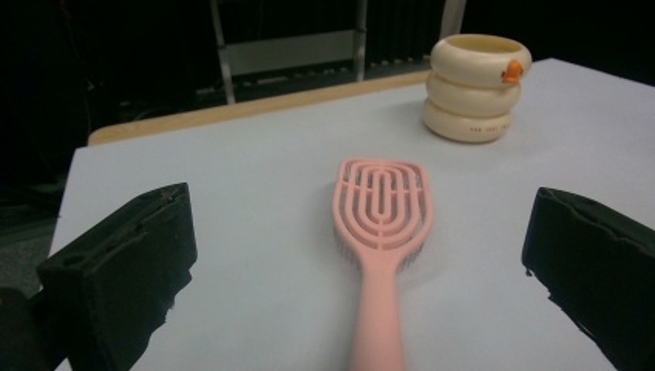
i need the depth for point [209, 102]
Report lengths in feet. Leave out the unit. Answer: 6
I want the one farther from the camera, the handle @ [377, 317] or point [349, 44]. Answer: point [349, 44]
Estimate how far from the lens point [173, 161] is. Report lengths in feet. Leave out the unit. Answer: 1
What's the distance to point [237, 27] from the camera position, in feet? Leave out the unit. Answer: 6
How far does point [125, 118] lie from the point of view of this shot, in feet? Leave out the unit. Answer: 6
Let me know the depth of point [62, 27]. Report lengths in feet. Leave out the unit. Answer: 4
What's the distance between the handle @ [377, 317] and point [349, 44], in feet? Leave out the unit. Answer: 6
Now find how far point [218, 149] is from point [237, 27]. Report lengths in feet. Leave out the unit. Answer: 5
